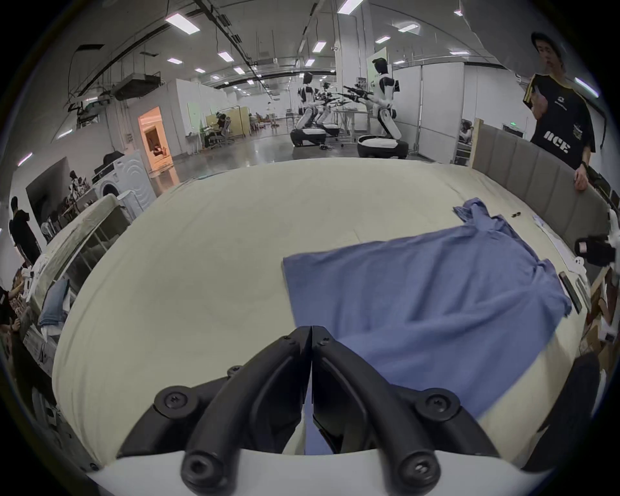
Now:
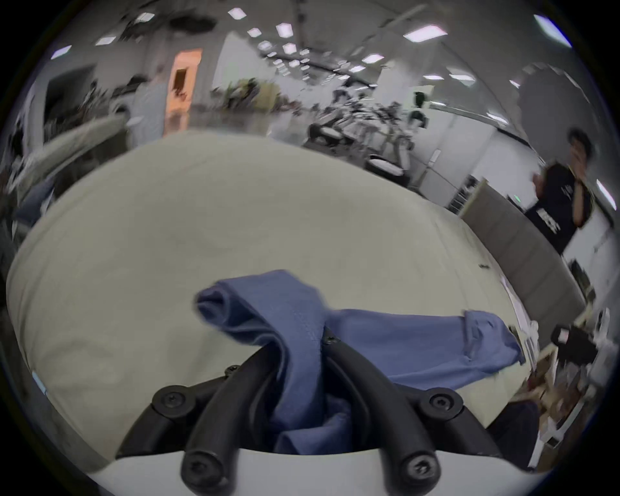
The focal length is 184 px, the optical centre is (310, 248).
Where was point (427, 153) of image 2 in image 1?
[412, 113]
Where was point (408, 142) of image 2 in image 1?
[389, 110]
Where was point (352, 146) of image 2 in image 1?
[339, 136]
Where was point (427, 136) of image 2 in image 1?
[405, 97]
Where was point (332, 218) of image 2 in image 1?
[355, 231]
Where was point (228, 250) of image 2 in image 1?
[253, 322]
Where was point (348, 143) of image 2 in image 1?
[335, 134]
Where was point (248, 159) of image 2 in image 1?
[242, 195]
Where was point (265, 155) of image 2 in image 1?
[258, 184]
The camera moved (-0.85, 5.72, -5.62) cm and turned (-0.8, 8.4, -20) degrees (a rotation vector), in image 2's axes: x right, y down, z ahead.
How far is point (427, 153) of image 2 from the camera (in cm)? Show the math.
Same point in image 1: (412, 113)
Lens distortion: too large to triangulate
Estimated depth ≈ 281.4 cm
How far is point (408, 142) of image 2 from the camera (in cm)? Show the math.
Same point in image 1: (389, 110)
Lens distortion: too large to triangulate
Estimated depth ≈ 206.3 cm
